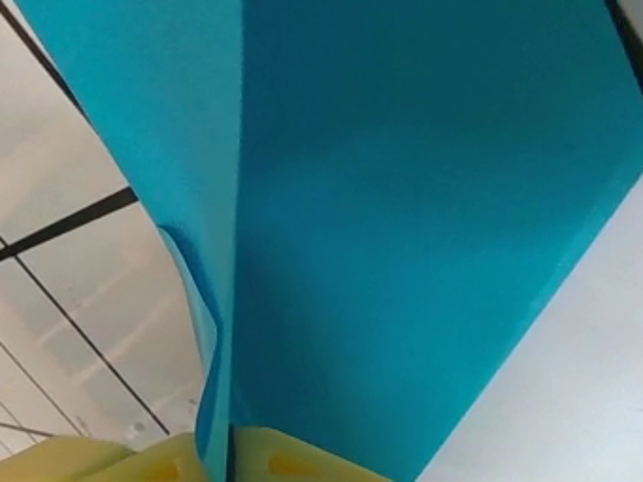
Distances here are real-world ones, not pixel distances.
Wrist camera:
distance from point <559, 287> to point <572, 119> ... 2.8 cm.
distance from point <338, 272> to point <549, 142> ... 4.4 cm.
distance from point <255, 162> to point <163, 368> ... 11.4 cm.
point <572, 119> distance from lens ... 8.9 cm.
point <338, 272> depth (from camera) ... 12.5 cm.
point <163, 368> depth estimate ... 21.7 cm.
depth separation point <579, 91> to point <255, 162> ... 3.5 cm.
